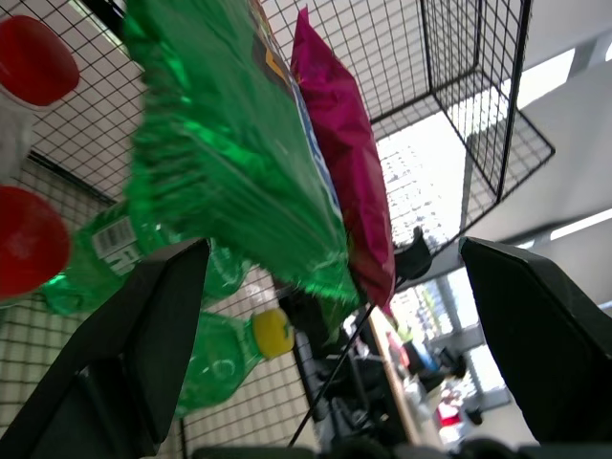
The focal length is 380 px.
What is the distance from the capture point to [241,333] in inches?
9.77

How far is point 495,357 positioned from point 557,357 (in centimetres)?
2.0

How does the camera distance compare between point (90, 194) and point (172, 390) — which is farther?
point (90, 194)

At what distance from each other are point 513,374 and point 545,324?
1.7 centimetres

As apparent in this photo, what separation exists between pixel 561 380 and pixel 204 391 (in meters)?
0.236

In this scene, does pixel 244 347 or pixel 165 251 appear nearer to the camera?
pixel 165 251

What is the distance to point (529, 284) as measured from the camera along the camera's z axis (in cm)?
7.7

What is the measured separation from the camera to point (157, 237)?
0.773ft

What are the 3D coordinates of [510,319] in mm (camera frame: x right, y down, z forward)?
(46, 20, 84)

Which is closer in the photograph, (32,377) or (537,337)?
(537,337)

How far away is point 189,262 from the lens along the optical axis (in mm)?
88

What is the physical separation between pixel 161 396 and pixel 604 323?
0.267 ft

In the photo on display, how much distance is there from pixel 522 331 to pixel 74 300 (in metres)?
0.275

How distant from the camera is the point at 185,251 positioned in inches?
3.40

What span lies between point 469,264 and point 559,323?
37mm

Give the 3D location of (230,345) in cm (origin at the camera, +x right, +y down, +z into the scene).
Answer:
(-5.0, 7.6, 25.1)

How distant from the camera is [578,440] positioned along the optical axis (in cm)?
6.4

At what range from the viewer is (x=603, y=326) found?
0.064m

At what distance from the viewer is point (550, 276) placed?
75 millimetres

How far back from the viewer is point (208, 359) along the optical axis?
9.90 inches

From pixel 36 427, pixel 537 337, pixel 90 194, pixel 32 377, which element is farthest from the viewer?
pixel 90 194

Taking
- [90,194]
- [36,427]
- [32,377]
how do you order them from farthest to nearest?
[90,194]
[32,377]
[36,427]

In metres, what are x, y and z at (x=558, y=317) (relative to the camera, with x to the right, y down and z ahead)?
(0.046, 0.016, 0.068)
